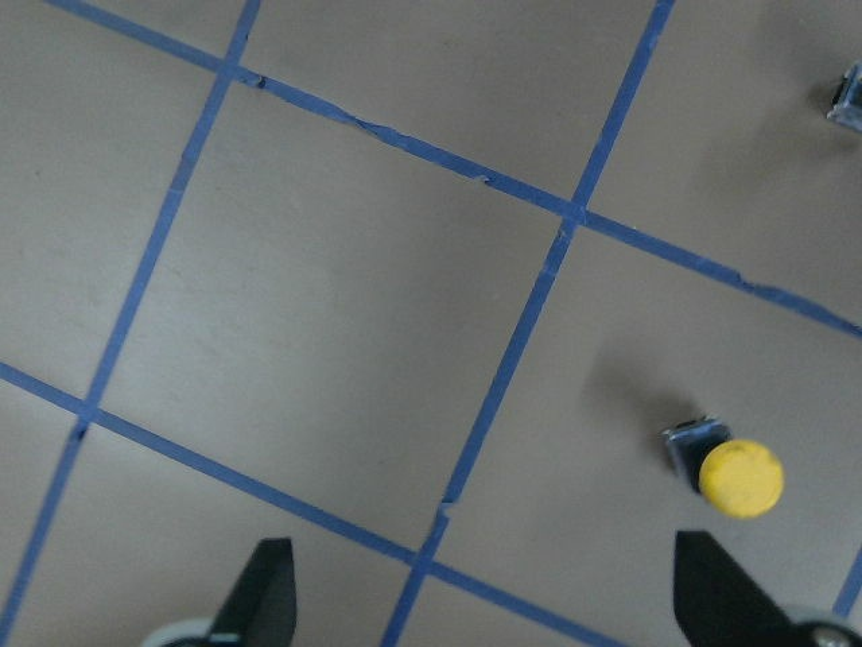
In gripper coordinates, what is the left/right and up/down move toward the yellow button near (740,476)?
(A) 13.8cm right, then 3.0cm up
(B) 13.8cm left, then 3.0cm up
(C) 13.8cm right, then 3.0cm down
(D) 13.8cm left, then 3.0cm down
(C) 13.8cm right, then 3.0cm down
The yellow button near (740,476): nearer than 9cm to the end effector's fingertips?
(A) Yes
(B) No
(B) No
